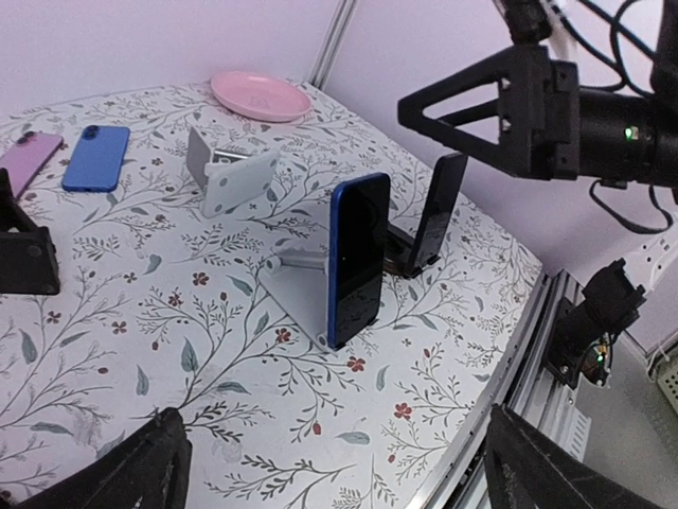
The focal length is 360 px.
Camera-to-spot at pixel (x=147, y=244) range in meters?
=> 0.333
Depth reading at the spot at pixel (x=494, y=266) in meters?
=> 0.544
The spot at pixel (x=219, y=296) and the spot at pixel (x=272, y=243): how much farther off is the second one in meters?
=> 0.074
Check whether the spot at pixel (x=611, y=151) lies at a greater depth than the spot at pixel (x=163, y=421).
=> yes
At what distance from the camera does the spot at pixel (x=50, y=435) appear in meters?
=> 0.179
How far is the spot at pixel (x=147, y=244) from the spot at pixel (x=219, y=296) in meters?
=> 0.095
